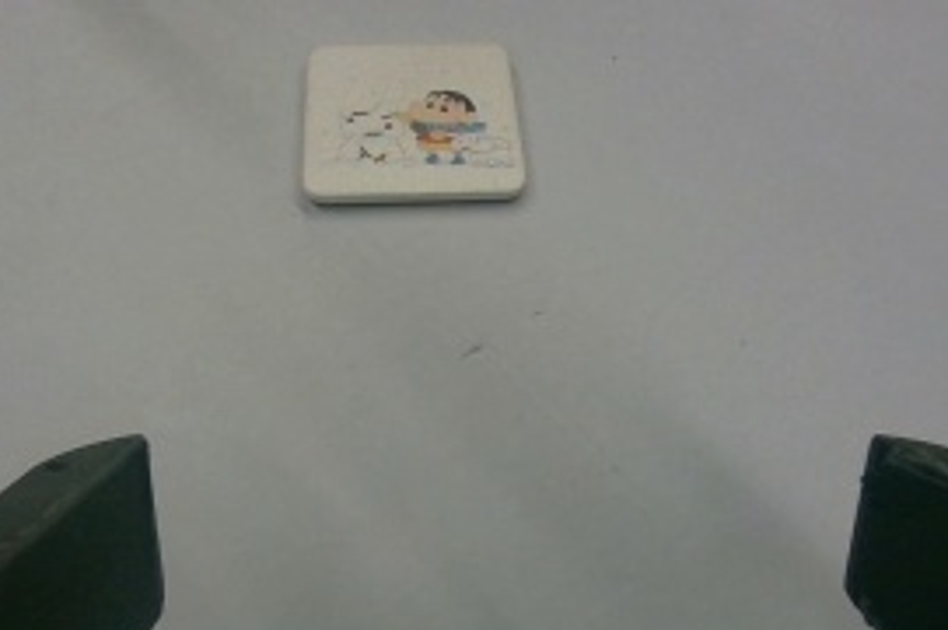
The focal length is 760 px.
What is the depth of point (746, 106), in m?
0.217
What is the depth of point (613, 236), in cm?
19.5
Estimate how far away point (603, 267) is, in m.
0.190
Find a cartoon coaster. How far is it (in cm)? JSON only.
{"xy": [407, 110], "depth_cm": 20.6}
